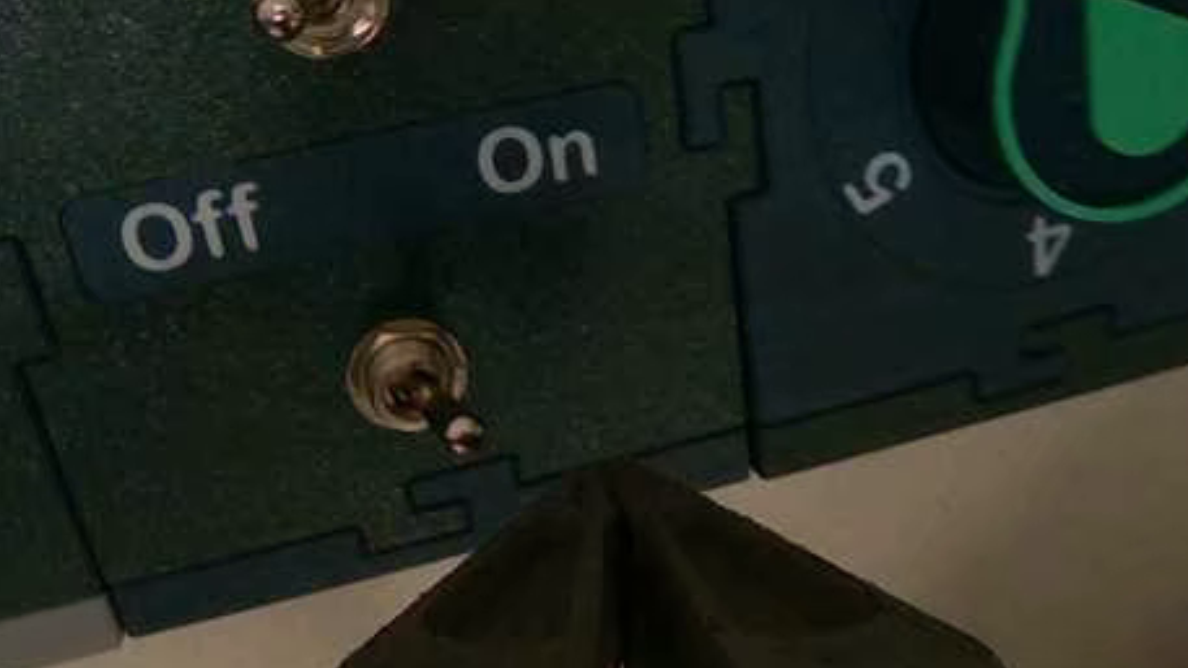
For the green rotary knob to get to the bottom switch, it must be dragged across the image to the left.
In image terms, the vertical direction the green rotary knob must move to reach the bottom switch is down.
